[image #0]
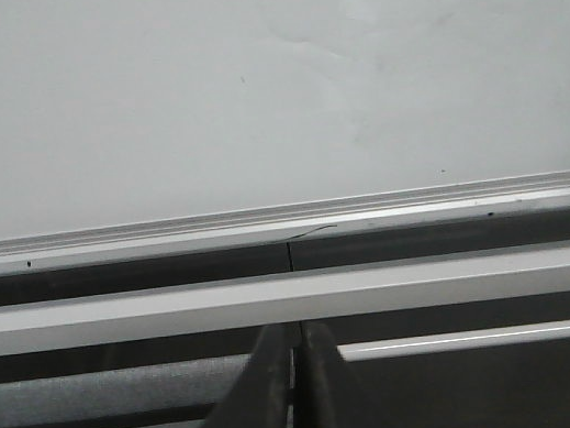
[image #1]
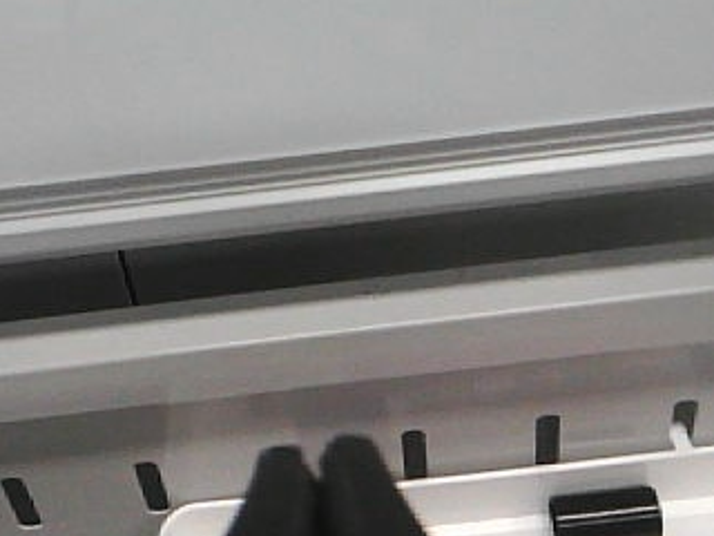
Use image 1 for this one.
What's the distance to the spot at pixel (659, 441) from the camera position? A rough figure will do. 39 centimetres
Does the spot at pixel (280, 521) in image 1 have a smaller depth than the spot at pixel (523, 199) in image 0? Yes
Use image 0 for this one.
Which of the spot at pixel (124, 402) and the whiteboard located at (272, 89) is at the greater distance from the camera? The spot at pixel (124, 402)
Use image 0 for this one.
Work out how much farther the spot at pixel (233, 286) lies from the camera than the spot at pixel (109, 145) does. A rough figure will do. 4 centimetres
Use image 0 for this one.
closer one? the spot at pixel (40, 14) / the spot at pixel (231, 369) The spot at pixel (40, 14)
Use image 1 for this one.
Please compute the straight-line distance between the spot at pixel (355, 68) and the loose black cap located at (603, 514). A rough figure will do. 18 centimetres
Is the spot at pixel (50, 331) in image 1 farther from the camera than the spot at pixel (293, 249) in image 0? Yes
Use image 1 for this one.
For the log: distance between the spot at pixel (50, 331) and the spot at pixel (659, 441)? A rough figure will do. 21 centimetres
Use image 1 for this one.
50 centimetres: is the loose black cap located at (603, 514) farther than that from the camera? No
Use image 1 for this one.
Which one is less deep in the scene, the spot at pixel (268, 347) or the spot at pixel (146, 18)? The spot at pixel (146, 18)
